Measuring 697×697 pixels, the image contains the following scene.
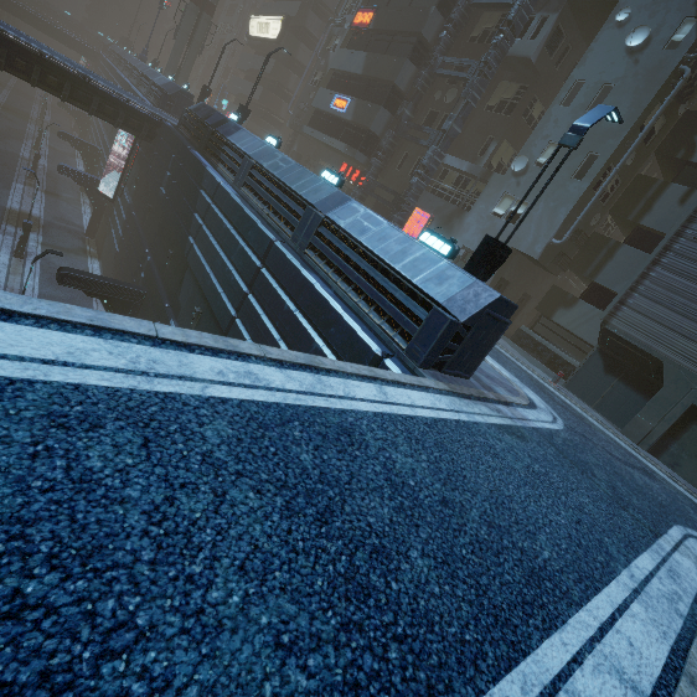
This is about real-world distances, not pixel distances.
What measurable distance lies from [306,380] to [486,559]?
2.69 metres

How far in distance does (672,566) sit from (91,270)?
112ft

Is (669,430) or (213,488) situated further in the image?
(669,430)

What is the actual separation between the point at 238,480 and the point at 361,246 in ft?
25.6

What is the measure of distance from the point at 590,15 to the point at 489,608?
92.7 ft

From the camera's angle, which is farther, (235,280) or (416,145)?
(416,145)

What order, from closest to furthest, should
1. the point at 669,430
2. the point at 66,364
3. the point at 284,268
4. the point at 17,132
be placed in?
the point at 66,364
the point at 284,268
the point at 669,430
the point at 17,132

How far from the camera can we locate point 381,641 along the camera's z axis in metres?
2.52

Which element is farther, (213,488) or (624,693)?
(624,693)

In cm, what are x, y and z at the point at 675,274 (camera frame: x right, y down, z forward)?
(1157, -263, 1362)

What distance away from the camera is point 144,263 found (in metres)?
21.5

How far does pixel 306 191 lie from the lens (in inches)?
486

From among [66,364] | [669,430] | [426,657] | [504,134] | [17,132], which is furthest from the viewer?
[17,132]

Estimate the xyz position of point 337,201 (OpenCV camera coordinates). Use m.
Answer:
(-0.30, -4.43, 11.77)

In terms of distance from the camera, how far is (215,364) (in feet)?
13.7

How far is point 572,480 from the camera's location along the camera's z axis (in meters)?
7.01

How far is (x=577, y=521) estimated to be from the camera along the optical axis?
562 centimetres

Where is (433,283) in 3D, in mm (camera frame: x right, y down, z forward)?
(1787, -1374, 8207)

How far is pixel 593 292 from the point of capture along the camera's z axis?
733 inches

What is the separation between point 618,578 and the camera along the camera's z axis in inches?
190

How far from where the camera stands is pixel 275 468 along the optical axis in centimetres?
333

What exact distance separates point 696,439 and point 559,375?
4489mm

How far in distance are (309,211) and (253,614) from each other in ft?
35.7
